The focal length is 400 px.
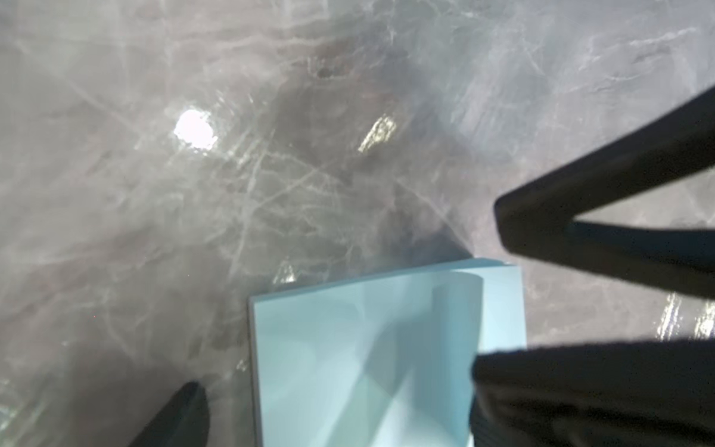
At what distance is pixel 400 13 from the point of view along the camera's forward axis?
0.408 feet

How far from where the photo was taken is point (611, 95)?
16.8 cm

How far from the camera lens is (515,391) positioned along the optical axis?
2.63 inches

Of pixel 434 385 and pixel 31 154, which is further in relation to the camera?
pixel 434 385

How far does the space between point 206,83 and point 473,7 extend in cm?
9.7

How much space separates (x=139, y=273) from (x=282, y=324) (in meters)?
0.04

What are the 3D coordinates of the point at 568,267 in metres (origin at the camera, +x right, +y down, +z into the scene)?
(0.050, 0.009, 0.099)

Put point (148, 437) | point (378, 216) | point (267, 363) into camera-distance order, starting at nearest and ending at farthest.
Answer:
point (148, 437)
point (267, 363)
point (378, 216)

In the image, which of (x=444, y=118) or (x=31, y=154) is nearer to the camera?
(x=31, y=154)

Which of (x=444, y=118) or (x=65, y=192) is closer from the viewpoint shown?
(x=65, y=192)

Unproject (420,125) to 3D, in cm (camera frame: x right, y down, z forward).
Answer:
(2.0, -3.0, 12.8)

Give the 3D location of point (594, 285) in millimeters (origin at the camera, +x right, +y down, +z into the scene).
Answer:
(92, 22, 164)

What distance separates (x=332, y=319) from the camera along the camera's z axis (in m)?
0.11

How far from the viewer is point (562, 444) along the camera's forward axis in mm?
72

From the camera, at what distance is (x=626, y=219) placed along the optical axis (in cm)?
17.2

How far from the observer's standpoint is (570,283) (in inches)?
6.25

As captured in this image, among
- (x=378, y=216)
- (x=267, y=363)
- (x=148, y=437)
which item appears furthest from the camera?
(x=378, y=216)

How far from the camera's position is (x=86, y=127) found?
0.09 m

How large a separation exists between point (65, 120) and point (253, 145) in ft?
0.14

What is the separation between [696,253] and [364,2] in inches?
4.08

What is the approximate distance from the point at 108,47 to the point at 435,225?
0.336 ft

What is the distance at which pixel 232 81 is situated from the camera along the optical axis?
0.338 ft

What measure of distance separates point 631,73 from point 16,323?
22.8 cm
